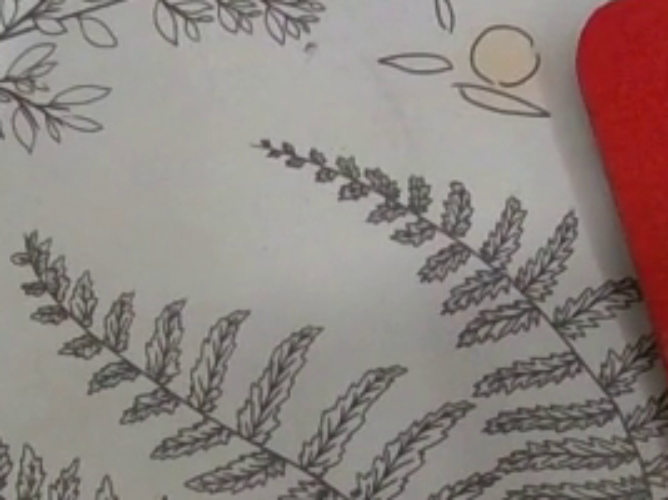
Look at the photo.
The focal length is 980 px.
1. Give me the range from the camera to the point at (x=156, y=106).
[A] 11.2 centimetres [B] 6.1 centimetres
A
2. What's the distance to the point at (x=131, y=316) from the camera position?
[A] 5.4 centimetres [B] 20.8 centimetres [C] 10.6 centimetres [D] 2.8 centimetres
C
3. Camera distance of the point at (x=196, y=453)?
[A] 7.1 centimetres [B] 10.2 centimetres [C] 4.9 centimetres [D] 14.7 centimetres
B
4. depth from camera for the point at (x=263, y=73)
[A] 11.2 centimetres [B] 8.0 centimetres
A
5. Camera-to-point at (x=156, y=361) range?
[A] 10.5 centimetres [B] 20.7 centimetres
A
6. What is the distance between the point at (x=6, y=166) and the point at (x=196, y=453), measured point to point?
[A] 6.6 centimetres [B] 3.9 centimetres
B
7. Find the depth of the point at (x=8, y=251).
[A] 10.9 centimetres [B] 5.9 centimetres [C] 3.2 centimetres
A
